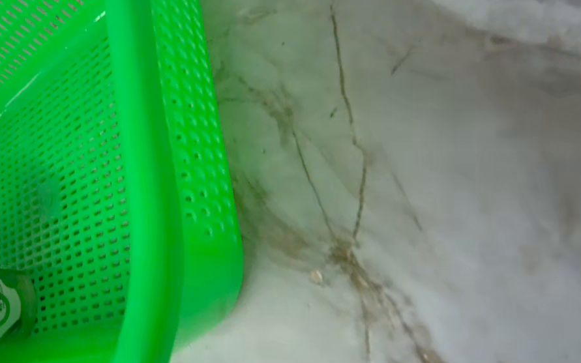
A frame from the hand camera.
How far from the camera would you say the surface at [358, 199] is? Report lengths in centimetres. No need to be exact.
19 centimetres.
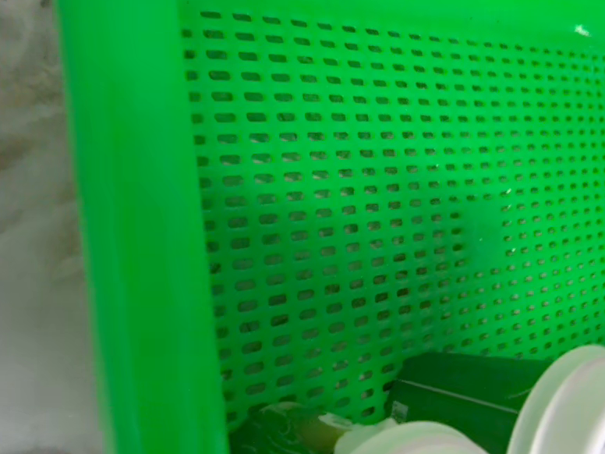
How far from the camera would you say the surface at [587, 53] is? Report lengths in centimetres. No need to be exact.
30 centimetres.
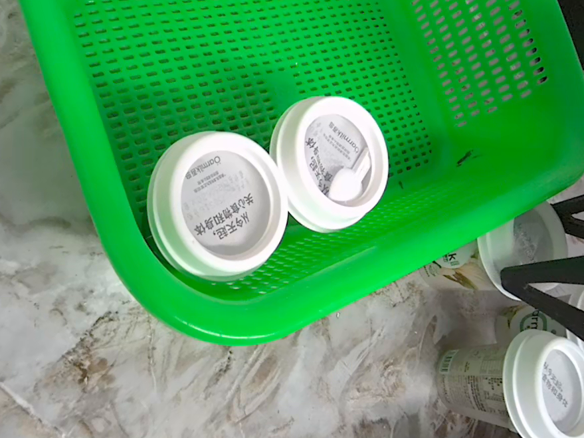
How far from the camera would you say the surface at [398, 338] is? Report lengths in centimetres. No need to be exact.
37 centimetres.
